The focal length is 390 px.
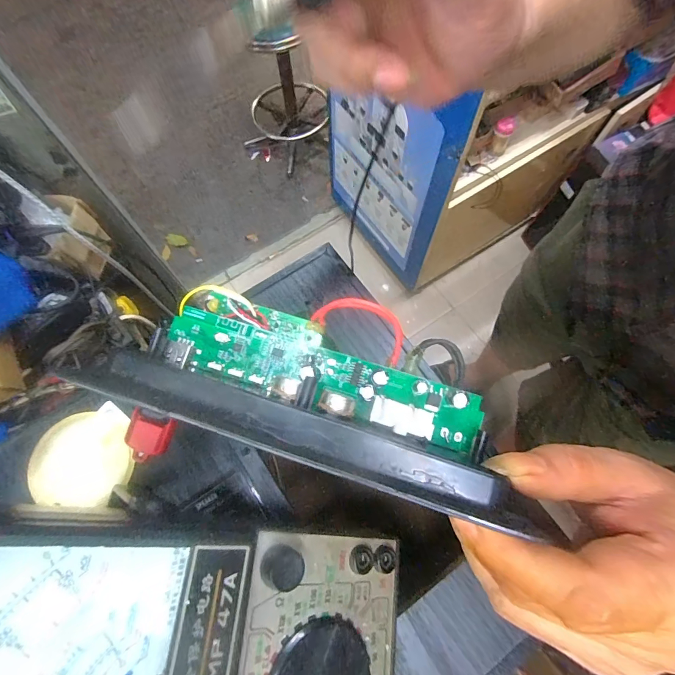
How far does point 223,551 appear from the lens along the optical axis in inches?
5.19

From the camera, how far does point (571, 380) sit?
0.779 m

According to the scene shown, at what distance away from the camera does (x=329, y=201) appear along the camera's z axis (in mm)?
1734

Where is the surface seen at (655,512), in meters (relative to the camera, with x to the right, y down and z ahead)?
(0.124, 0.068, 0.152)

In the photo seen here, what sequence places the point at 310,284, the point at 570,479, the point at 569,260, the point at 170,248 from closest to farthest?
the point at 570,479
the point at 310,284
the point at 569,260
the point at 170,248

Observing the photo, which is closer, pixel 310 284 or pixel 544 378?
pixel 310 284

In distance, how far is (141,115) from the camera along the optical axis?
2.007 m

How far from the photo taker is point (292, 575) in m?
0.144

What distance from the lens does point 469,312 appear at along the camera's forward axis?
1.381 metres

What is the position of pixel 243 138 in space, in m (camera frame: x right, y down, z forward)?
(-0.447, -0.943, 1.848)

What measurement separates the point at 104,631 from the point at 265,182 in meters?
1.893

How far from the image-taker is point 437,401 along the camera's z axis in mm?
180

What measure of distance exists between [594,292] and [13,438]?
0.639m

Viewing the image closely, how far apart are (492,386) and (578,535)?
1191 mm

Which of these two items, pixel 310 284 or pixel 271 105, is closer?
pixel 310 284

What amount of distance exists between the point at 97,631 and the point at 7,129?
630 mm

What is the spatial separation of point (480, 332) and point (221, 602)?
4.395 feet

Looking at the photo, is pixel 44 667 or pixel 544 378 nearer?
pixel 44 667

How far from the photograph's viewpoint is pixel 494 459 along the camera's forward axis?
0.151 m

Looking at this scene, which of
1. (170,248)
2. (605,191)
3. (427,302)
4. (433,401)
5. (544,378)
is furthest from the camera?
(170,248)

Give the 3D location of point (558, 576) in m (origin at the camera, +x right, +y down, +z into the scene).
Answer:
(0.071, 0.077, 0.125)

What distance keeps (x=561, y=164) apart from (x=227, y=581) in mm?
1416

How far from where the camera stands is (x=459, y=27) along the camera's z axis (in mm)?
165
